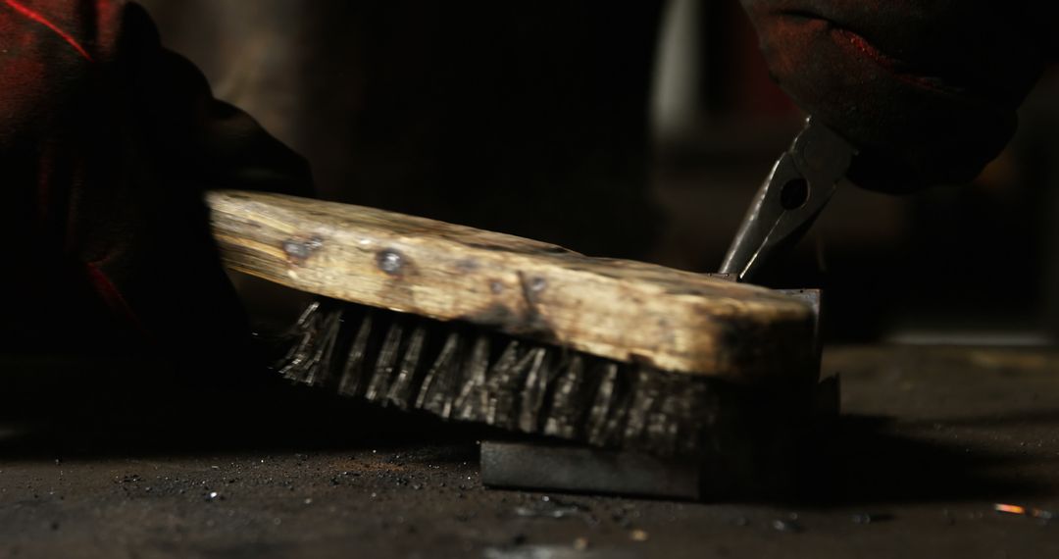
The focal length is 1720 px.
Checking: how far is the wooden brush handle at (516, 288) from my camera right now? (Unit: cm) Approximately 46.1 cm.
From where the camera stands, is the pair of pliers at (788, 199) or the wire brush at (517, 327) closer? The wire brush.
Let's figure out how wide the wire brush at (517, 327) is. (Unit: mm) Approximately 51 mm.
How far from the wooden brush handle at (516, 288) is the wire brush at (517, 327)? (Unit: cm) Approximately 1.0 cm.
